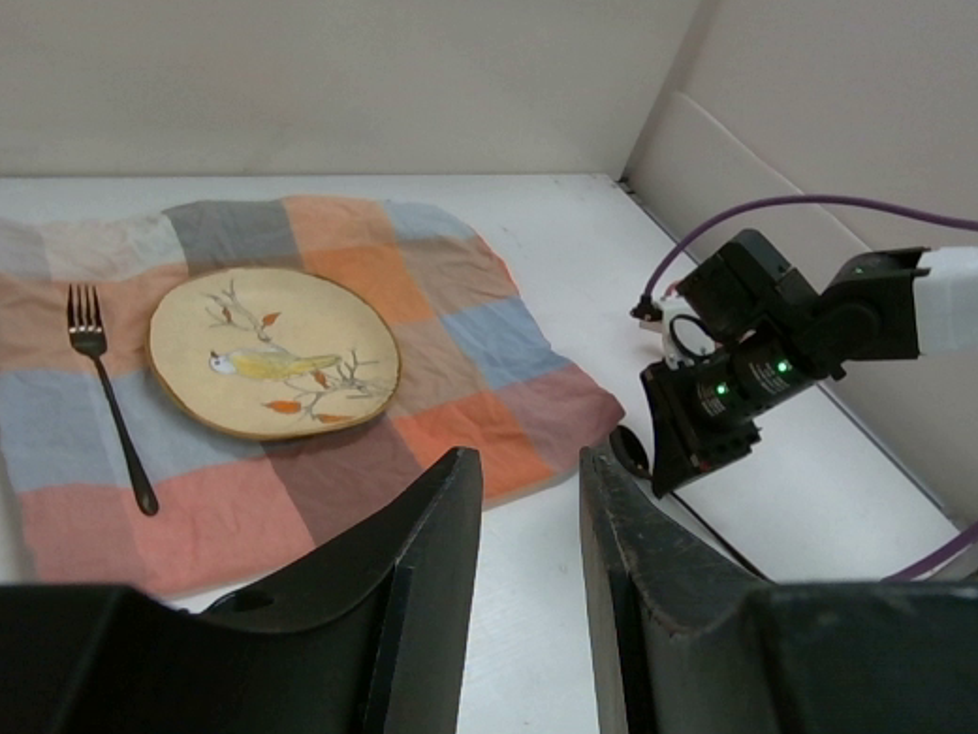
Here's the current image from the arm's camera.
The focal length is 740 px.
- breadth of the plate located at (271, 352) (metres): 0.192
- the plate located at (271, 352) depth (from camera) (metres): 0.605
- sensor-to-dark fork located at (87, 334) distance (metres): 0.546
